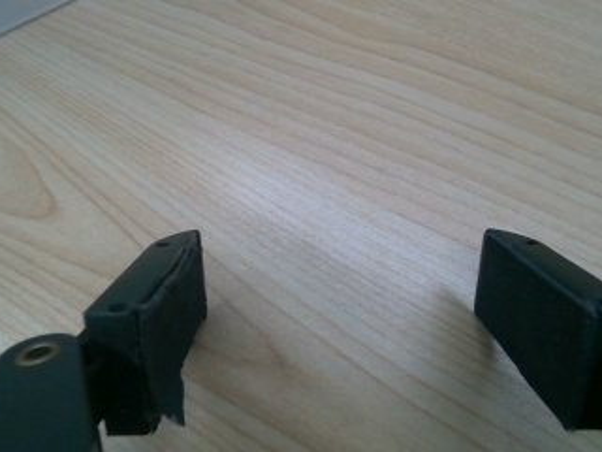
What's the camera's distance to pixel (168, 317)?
The camera is 6.9 cm from pixel (168, 317).
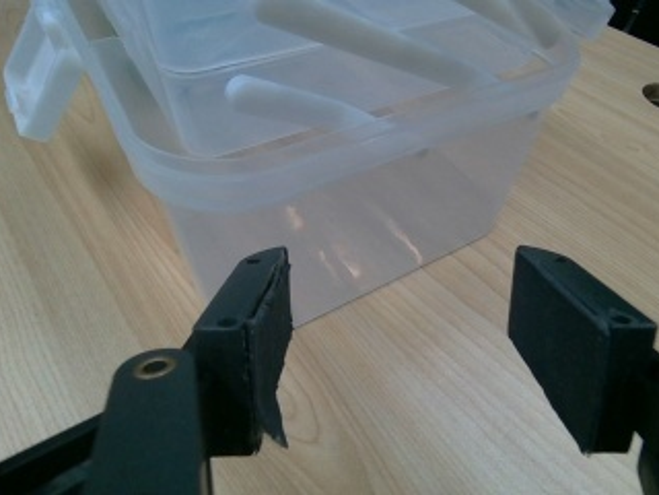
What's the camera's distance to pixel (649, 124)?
The camera is 32.6 cm from pixel (649, 124).
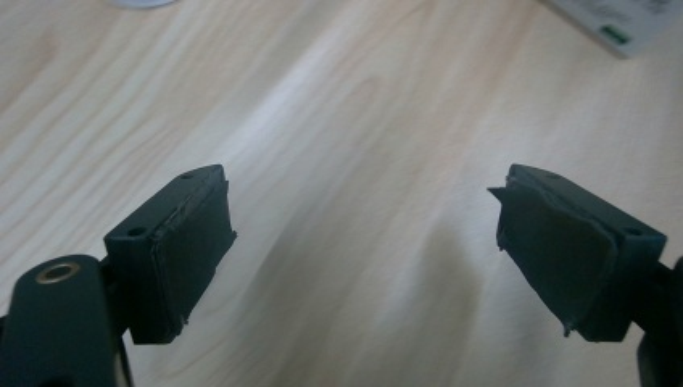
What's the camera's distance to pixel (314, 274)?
The camera is 11.5 cm from pixel (314, 274).
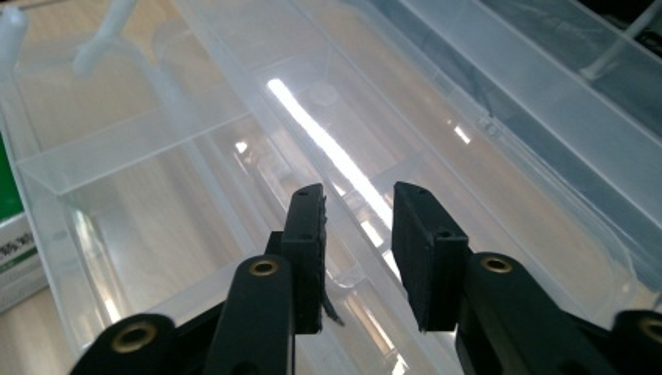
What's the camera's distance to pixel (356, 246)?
The camera is 27.4 cm from pixel (356, 246).
